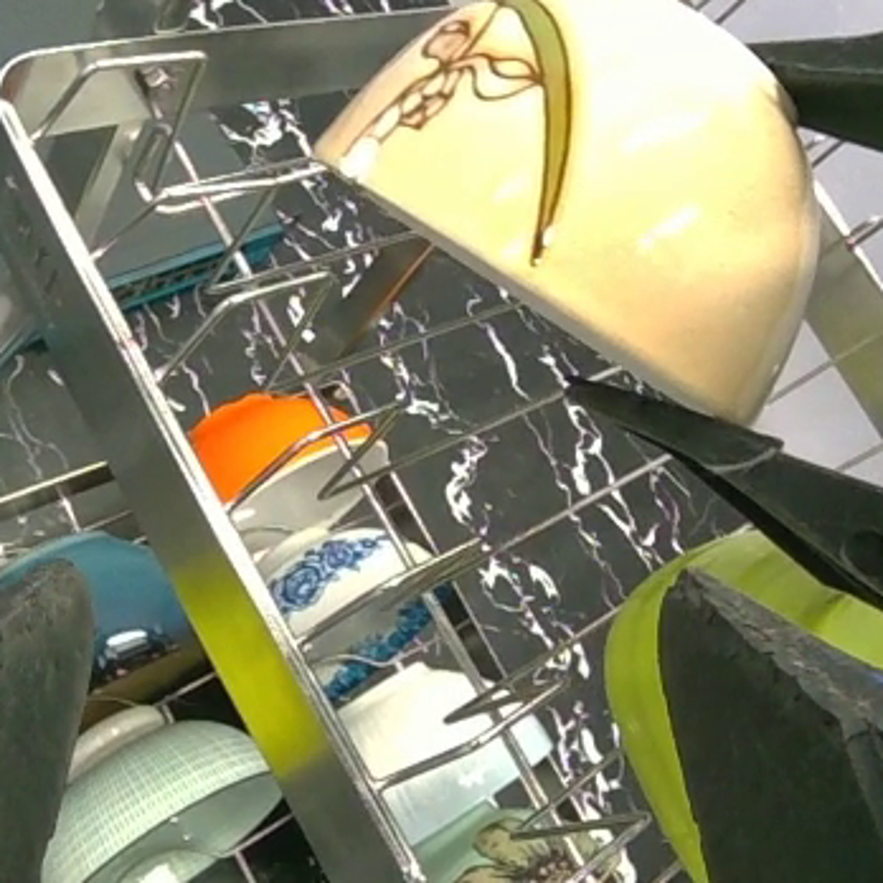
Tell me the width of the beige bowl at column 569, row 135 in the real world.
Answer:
A gripper closing on the beige bowl at column 569, row 135 needs an opening of about 8.9 cm.
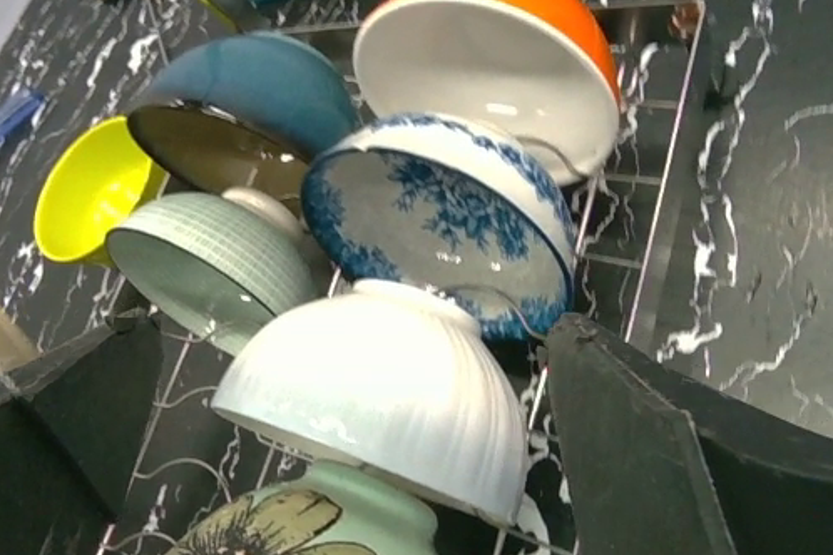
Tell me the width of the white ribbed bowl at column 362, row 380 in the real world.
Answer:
A gripper closing on the white ribbed bowl at column 362, row 380 needs an opening of about 9.7 cm.
